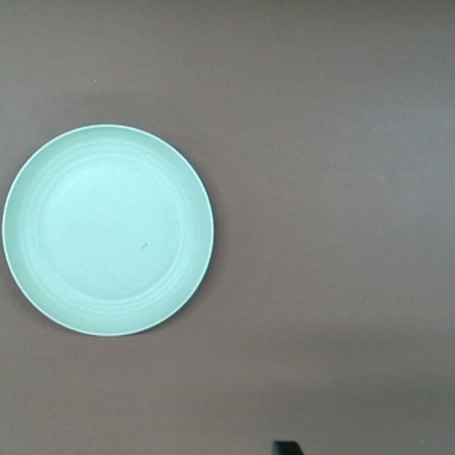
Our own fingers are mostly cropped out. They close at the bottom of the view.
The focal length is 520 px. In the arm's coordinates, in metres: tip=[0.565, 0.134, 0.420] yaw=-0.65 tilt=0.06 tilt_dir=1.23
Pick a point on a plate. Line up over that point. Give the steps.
Plate: pixel (108, 226)
Going straight down, the gripper lands at: (151, 293)
Error right in the image ≈ -0.045 m
Error up in the image ≈ 0.075 m
Image right, in the arm's axes = (cos(yaw), sin(yaw)) = (cos(-0.65), sin(-0.65)) = (0.796, -0.605)
Image up, in the arm's axes = (-sin(yaw), cos(yaw)) = (0.605, 0.796)
Move = error right × image right + error up × image up = -0.045 × (0.796, -0.605) + 0.075 × (0.605, 0.796) = (0.010, 0.087) m
Target = tip + move = (0.565, 0.134) + (0.010, 0.087) = (0.575, 0.221) m
Length of the move = √(0.010² + 0.087²) = 0.088 m
Already lined up (within 0.02 m)? 0.088 ≥ 0.02, so no
